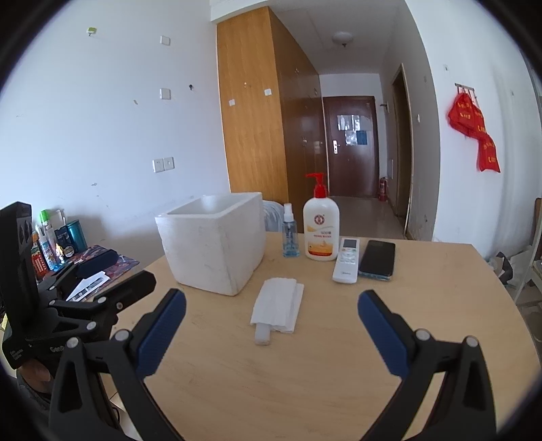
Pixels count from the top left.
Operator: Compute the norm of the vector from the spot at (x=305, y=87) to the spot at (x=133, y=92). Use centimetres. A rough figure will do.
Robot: 214
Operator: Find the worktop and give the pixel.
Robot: (x=423, y=288)
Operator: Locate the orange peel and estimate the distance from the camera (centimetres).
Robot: can't see any orange peel
